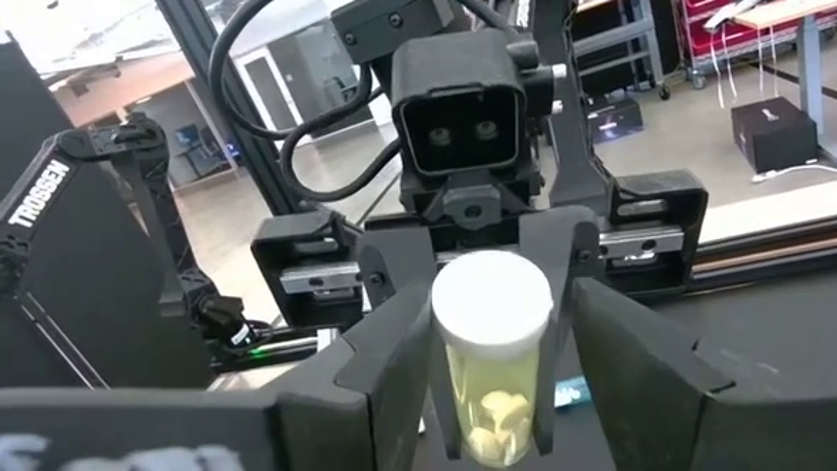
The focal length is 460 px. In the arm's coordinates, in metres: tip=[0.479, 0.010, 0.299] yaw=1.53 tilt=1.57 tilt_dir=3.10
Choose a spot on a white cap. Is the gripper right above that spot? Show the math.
White cap: at (490, 295)
Where the gripper would land: (536, 391)
Gap right in the image ≈ -0.002 m
Gap up in the image ≈ -0.005 m (as if seen from straight overhead; perspective puts the point's pixel above the landing spot)
Image right, in the arm's axes = (cos(yaw), sin(yaw)) = (cos(1.53), sin(1.53)) = (0.041, 0.999)
Image up, in the arm's axes = (-sin(yaw), cos(yaw)) = (-0.999, 0.041)
Move = gap right × image right + gap up × image up = -0.002 × (0.041, 0.999) + (-0.005) × (-0.999, 0.041) = (0.005, -0.002) m
New position = tip + move = (0.479, 0.010) + (0.005, -0.002) = (0.484, 0.008) m
Distance to move = √(0.005² + (-0.002)²) = 0.005 m
Lined up (within 0.02 m)? 0.005 < 0.02, so yes
